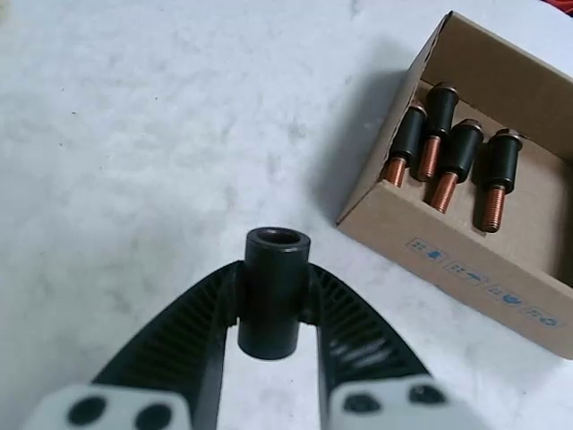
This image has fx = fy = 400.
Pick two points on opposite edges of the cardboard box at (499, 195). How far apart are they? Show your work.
Physical span ≈ 14.7 cm
Endpoints: (446, 293), (567, 75)
Apparent span = sqrt((567 - 446)^2 + (293 - 75)^2) = 249 px
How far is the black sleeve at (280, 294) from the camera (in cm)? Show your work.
Physical span ≈ 1.9 cm
Endpoints: (245, 290), (307, 297)
Apparent span = sqrt((307 - 245)^2 + (297 - 290)^2) = 62 px
Distance from the camera = focal length * physical span / apparent span = 400 * 1.9 / 62 = 12.3 cm
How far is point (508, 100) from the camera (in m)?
0.259
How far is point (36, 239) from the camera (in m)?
0.195
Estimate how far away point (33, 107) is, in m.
0.228
